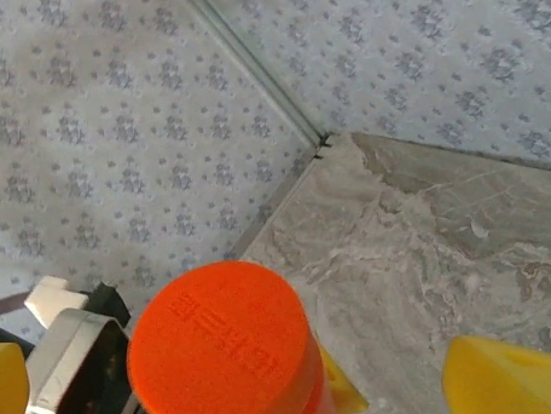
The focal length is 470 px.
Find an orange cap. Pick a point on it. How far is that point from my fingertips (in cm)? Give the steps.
Where the fingertips would meet: at (235, 362), depth: about 9.3 cm
Orange cap: at (224, 355), depth: about 12.1 cm
Forward = object depth - fingertip depth = 12.1 - 9.3 = 2.8 cm
Right of the fingertips: about -0.3 cm
Down from the fingertips: about 0.9 cm
Straight-line distance = sqrt(forward^2 + right^2 + down^2) = sqrt(2.8^2 + (-0.3)^2 + 0.9^2) = 3.0 cm
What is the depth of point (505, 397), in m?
0.075
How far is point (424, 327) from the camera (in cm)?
54.5
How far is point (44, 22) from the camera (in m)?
0.678
